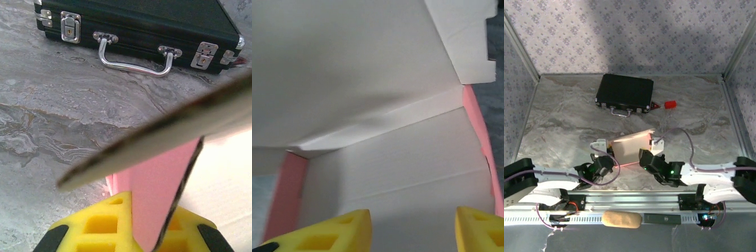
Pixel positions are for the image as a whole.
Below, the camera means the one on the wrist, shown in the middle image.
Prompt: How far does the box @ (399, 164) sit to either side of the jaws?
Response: Best guess: 1.2 cm to the left.

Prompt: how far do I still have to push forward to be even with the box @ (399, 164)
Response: Roughly 11.1 cm ahead of the tips.

